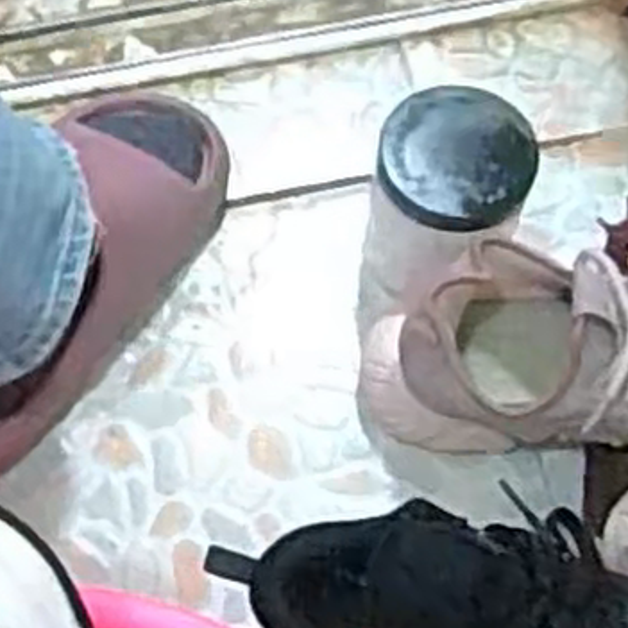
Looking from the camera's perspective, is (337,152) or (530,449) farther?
(337,152)

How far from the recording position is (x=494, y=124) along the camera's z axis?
2.236 ft

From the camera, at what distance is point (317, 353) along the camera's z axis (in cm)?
74.0

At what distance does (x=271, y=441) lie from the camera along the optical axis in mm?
716

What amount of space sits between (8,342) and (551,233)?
1.093 feet

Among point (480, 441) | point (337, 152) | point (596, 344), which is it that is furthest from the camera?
point (337, 152)

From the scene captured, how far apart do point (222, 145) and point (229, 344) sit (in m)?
0.118

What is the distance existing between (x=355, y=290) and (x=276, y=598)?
230 mm

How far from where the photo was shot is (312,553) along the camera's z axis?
0.582 metres

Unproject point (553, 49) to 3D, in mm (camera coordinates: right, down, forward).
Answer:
(148, -164, 825)

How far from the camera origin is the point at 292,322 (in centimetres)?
74.5

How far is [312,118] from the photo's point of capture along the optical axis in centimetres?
79.7

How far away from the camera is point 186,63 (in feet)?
2.643

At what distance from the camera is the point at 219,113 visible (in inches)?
31.19

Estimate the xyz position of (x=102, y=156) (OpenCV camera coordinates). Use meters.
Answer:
(-0.114, -0.085, 0.699)

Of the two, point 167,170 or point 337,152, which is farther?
point 337,152

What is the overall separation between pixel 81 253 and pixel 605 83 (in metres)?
0.378

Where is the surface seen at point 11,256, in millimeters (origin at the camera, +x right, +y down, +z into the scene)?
(-132, -25, 558)

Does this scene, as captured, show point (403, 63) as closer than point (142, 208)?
No

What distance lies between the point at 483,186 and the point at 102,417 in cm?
24.2

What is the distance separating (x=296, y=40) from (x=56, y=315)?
1.002 ft

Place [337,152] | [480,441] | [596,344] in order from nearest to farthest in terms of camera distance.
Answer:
1. [596,344]
2. [480,441]
3. [337,152]

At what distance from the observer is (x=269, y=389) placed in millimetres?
727
